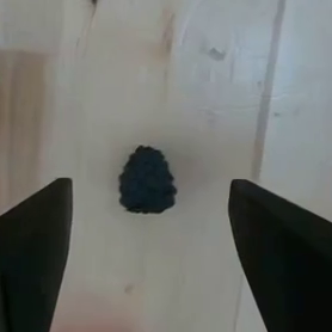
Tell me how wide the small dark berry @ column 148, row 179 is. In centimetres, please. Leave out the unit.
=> 2.2
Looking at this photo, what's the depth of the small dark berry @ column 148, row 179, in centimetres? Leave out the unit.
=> 15.1
